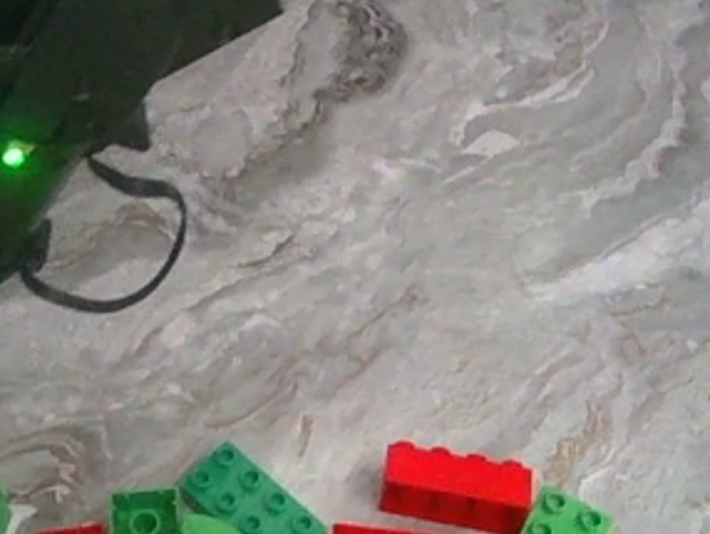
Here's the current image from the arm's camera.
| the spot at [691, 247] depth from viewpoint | 581 mm |
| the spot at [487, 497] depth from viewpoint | 440 mm |
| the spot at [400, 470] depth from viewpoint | 447 mm |
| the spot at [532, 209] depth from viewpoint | 594 mm |
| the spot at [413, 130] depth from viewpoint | 632 mm |
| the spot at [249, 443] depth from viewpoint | 484 mm |
